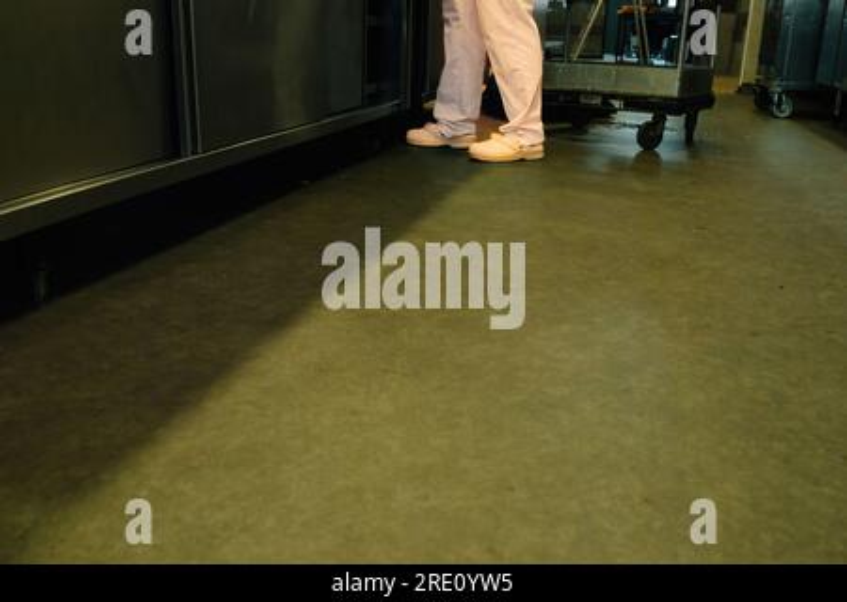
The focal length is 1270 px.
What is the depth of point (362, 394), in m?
2.81
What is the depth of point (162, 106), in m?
3.36
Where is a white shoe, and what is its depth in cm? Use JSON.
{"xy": [505, 151], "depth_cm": 459.3}
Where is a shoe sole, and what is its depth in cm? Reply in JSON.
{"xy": [511, 158], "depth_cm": 463.4}
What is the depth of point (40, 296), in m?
3.11
